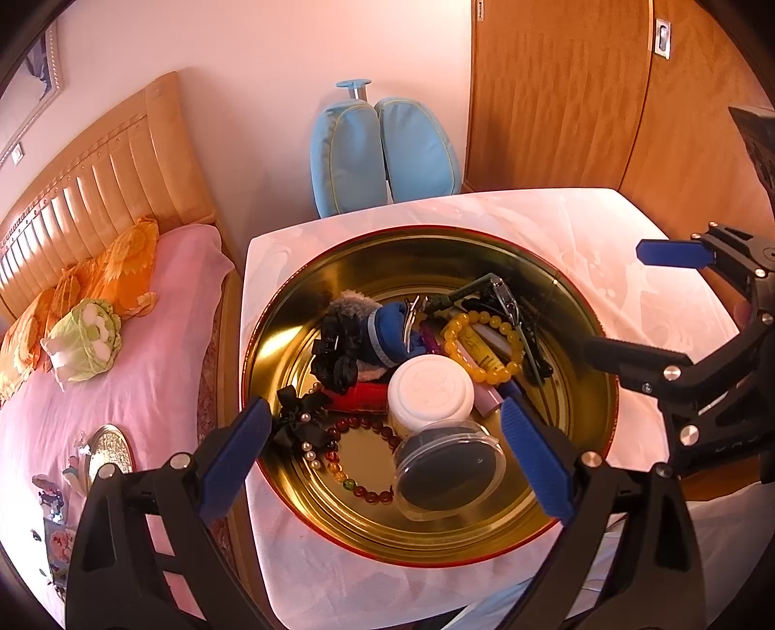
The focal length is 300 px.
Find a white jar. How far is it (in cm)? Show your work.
Position in the image: (430, 393)
Opposite edges: (387, 402), (471, 380)
Span in the image = sqrt((471 - 387)**2 + (402 - 380)**2) = 87 px
Real span ~ 5.9 cm
Depth = focal length * real span / span in the image = 300 * 5.9 / 87 = 20.3 cm
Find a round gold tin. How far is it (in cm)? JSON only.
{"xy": [525, 517], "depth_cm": 16.7}
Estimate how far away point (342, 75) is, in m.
0.769
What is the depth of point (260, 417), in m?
0.101
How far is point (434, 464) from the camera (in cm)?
15.8
